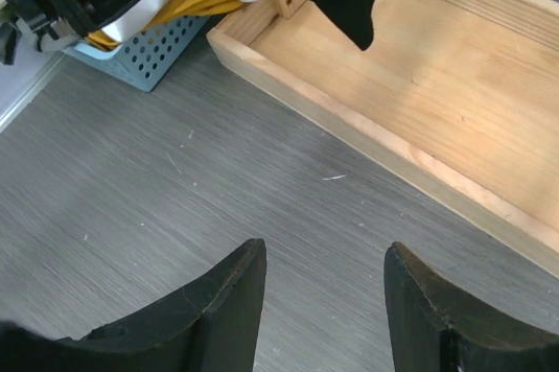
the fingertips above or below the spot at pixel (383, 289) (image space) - above
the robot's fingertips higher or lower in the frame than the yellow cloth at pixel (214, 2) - lower
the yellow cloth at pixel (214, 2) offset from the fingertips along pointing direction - 41.2 centimetres
